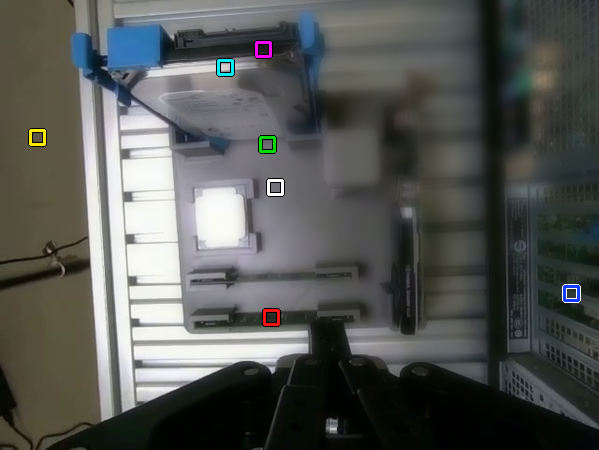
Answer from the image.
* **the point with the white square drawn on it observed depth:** 323 mm.
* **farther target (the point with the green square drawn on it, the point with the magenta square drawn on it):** The point with the green square drawn on it.
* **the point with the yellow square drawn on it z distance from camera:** 1218 mm.
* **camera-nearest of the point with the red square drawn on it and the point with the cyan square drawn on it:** The point with the cyan square drawn on it.
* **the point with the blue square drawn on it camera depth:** 252 mm.
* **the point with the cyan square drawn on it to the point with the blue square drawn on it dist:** 267 mm.
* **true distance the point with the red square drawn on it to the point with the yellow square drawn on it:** 1295 mm.
